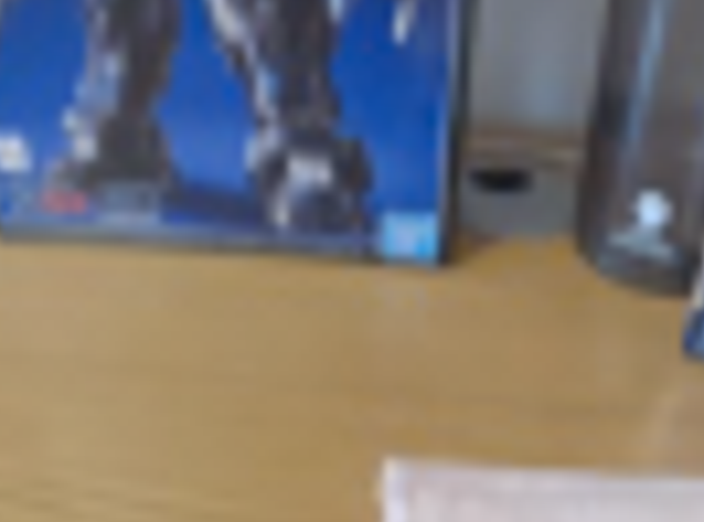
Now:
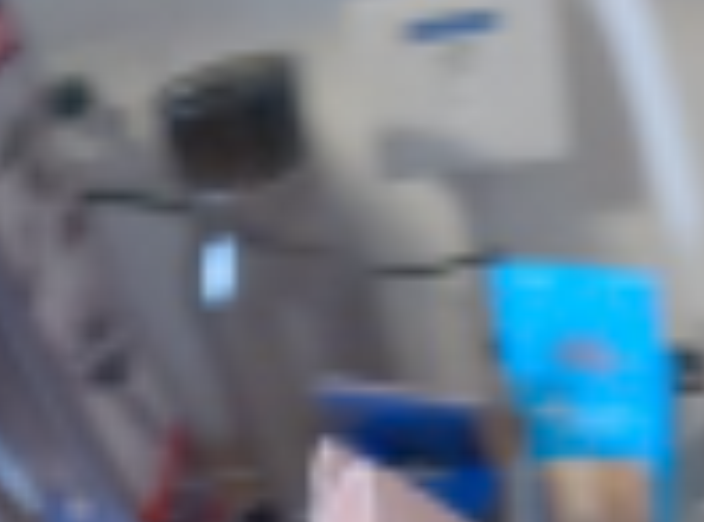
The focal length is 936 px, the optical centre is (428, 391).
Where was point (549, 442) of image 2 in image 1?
out of view
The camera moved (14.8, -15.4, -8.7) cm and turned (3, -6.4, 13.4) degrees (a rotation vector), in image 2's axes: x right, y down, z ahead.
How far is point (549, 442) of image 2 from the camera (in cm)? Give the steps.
In image 1: out of view, so can't triangulate
Depth ≈ 34.8 cm
